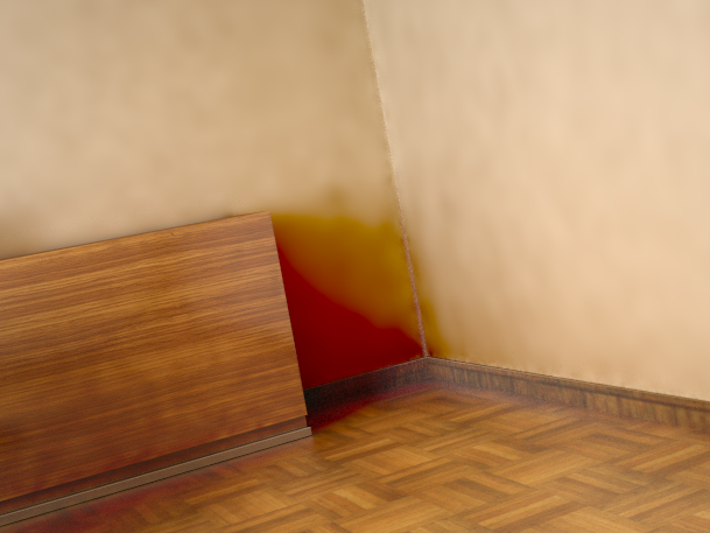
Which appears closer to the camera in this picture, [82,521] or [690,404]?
[690,404]

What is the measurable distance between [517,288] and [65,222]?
1802 millimetres

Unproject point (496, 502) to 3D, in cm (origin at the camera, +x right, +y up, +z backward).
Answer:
(39, -66, -291)

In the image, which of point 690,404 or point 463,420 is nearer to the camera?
point 690,404

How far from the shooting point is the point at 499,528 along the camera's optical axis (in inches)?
106

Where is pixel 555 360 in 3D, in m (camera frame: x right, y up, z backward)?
(0.75, -0.35, -3.86)

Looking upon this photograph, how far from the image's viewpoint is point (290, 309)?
4.50 metres

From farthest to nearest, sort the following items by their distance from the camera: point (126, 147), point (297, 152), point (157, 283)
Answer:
1. point (297, 152)
2. point (126, 147)
3. point (157, 283)

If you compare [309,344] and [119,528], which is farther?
[309,344]

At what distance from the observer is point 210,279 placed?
12.8 feet

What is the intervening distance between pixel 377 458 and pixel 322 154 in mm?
1540

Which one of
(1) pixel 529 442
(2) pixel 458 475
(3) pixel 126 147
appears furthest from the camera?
(3) pixel 126 147

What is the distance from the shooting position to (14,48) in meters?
4.02

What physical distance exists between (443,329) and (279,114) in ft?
3.91

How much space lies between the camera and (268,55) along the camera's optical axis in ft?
14.6

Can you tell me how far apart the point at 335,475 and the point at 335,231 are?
1.41m

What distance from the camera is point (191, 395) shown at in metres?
3.87

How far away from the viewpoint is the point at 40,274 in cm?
364

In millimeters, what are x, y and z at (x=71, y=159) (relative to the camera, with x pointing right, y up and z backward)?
(-1134, 430, -4110)

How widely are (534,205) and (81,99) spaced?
1.85 meters

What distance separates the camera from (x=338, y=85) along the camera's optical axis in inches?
181

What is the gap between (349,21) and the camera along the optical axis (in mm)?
4618

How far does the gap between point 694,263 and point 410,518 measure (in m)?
1.14
